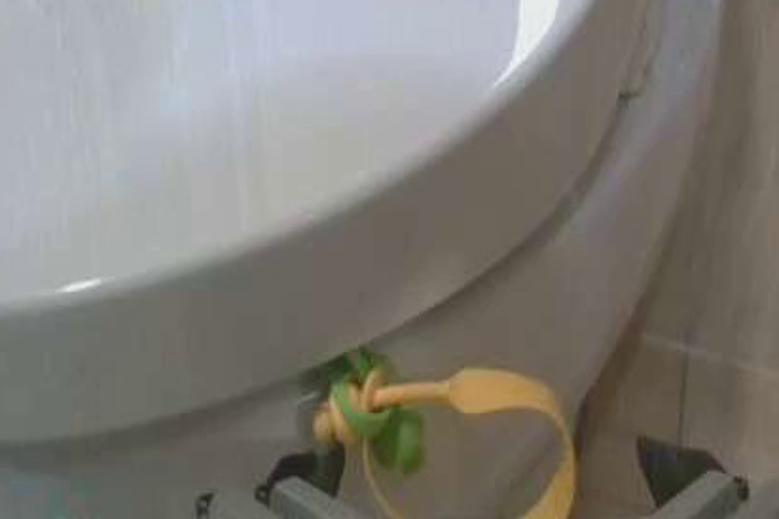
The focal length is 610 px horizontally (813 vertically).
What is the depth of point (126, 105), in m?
0.234
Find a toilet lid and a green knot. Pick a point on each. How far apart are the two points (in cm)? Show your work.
Toilet lid: at (277, 67), depth ≈ 24.2 cm
Green knot: at (391, 430), depth ≈ 23.8 cm
Offset across the image ≈ 11.7 cm
Depth offset = 24.2 - 23.8 = 0.4 cm
Total distance = sqrt(offset across the image^2 + depth offset^2) = sqrt(11.7^2 + 0.4^2) = 11.7 cm
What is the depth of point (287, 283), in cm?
19.9
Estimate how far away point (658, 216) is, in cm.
46.1
